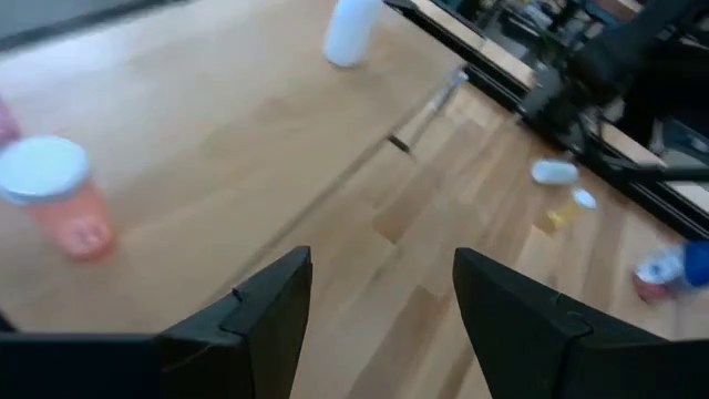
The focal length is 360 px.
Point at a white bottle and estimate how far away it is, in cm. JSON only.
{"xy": [346, 50], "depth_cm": 29.2}
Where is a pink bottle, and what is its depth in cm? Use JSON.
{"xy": [45, 176], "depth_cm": 12.4}
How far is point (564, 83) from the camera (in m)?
0.596
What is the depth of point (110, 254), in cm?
17.5
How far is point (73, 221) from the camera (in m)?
0.143
